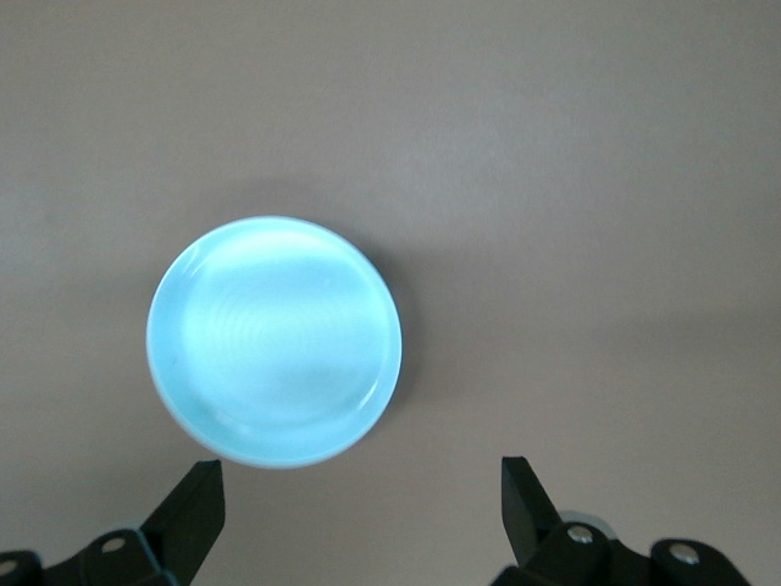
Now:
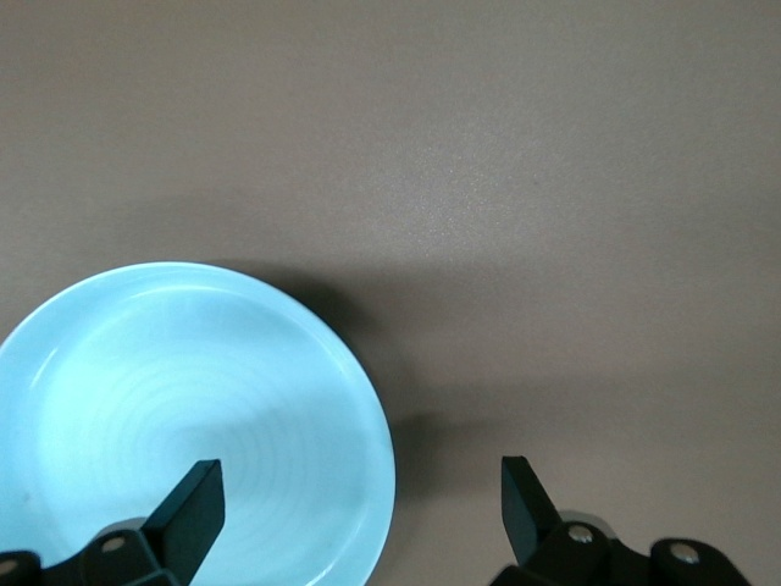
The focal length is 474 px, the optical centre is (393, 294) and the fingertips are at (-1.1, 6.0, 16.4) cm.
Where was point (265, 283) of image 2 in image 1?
[339, 240]
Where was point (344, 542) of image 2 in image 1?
[361, 401]
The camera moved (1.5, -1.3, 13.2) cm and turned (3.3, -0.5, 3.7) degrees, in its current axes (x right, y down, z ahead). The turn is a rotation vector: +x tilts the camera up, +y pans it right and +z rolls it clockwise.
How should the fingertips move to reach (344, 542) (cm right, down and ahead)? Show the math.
Same point in image 1: (361, 401)
Lens distortion: small
Corrected for the turn = (361, 401) rotated by (-3.3, 0.5, -3.7) degrees = (373, 432)
Parallax in y = 432 - 542 = -110 px
Pixels from centre = 432 - 294 = 138 px
Depth = (focal length * move down - pixels from centre * move ahead) / parallax = (474 * (-1.3) - 138 * 13.2) / (-110) = (-616.2 - 1821.6) / (-110) = -2437.8 / (-110) = 22.2 cm
Right of the camera = (x - centre x) * depth / focal length = (344 - 393) * 22.2 / 474 = -2.3 cm
Down from the camera = (y - centre y) * depth / focal length = (542 - 294) * 22.2 / 474 = 11.6 cm
Offset = (right, down, depth) - fingertips = (-2.3, 11.6, 22.2) - (-1.1, 6.0, 16.4) = (-1.2, 5.6, 5.8) cm
Is that point where the fingertips would close? no
